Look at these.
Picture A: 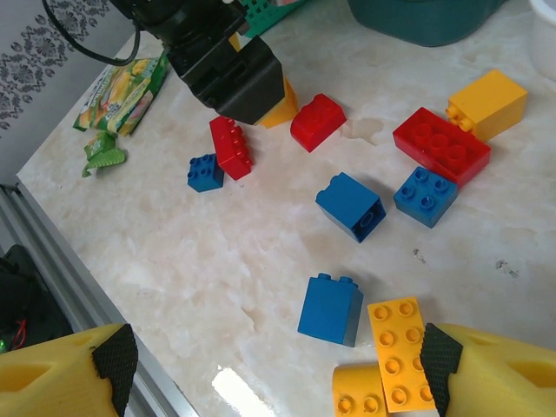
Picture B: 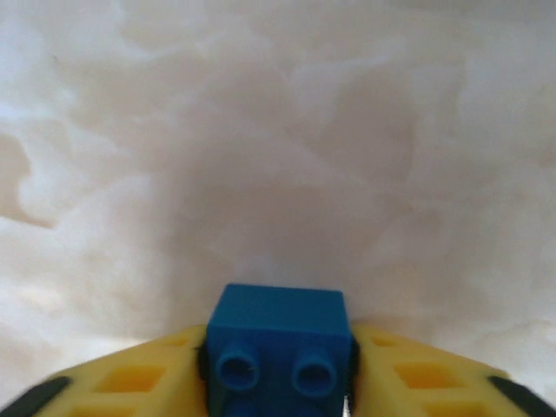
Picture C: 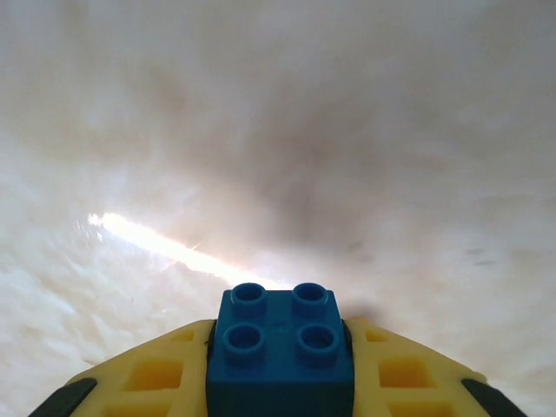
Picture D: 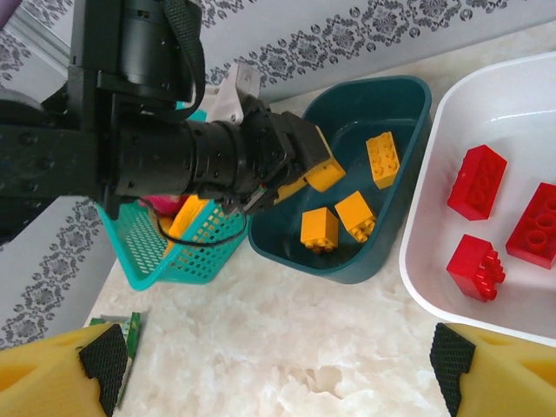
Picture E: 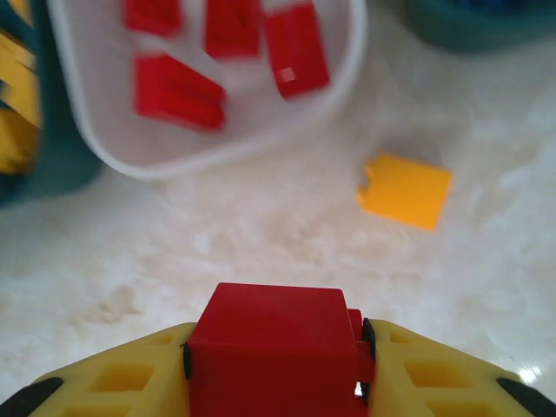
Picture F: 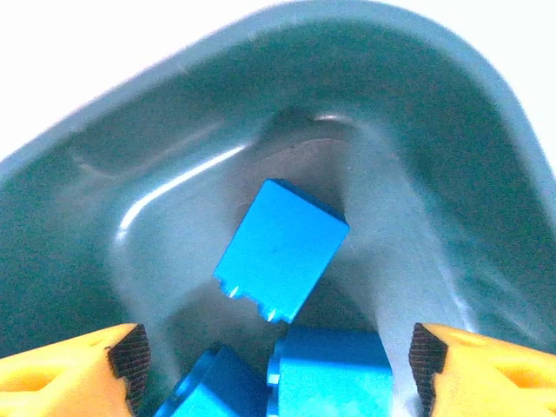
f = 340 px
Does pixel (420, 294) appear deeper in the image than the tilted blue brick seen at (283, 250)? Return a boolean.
True

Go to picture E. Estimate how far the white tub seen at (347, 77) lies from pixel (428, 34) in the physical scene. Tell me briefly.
Estimated: 0.07 metres.

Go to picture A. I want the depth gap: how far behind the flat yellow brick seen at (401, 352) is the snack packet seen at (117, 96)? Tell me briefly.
It's 0.28 metres farther away.

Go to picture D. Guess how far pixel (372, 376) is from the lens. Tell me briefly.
The camera is 0.31 metres from pixel (372, 376).

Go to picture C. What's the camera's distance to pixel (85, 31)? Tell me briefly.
Somewhere near 0.13 metres.

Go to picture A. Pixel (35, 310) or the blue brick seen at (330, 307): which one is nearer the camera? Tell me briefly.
Looks like the blue brick seen at (330, 307).

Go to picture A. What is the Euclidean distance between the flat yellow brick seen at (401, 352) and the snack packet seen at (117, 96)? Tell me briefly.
Straight line: 0.48 metres.

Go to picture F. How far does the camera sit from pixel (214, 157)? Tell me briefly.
It's about 0.14 metres away.

